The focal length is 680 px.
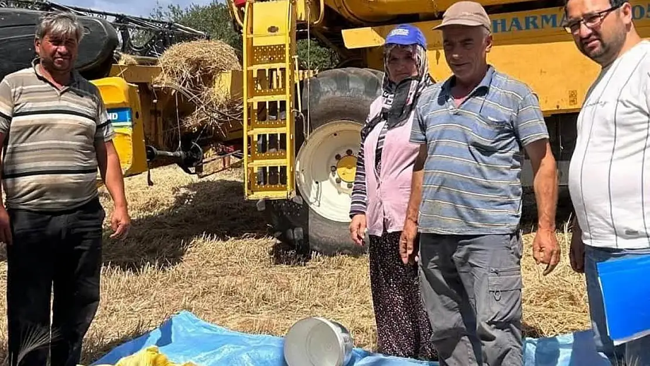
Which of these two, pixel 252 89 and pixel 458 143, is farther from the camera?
pixel 252 89

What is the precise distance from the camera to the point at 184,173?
35.6 feet

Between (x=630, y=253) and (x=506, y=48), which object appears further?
(x=506, y=48)

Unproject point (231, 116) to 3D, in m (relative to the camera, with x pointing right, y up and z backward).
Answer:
(-0.80, 0.57, -5.89)

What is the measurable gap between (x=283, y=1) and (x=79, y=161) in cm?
277

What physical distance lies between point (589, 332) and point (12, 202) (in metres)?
2.61

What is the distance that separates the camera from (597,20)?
2039 mm

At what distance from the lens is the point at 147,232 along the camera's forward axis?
6508 millimetres

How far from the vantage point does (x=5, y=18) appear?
15.8 feet

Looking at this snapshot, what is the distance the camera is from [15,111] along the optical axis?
2.78m

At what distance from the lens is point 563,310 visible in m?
3.95

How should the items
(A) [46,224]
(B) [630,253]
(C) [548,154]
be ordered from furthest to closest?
(A) [46,224], (C) [548,154], (B) [630,253]

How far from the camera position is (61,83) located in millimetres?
2861

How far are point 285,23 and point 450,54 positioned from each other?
2.75 meters

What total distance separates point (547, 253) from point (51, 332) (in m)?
2.09

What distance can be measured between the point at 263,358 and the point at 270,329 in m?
0.68

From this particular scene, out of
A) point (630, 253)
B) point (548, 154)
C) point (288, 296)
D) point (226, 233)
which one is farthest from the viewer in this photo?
point (226, 233)

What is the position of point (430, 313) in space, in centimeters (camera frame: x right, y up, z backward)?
(41, -51, -267)

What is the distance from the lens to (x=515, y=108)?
7.94 ft

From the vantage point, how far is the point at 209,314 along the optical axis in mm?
4312

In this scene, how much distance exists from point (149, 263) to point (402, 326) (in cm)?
271

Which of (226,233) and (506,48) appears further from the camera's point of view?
(226,233)

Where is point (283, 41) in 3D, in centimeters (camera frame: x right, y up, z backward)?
(-30, 103, -498)
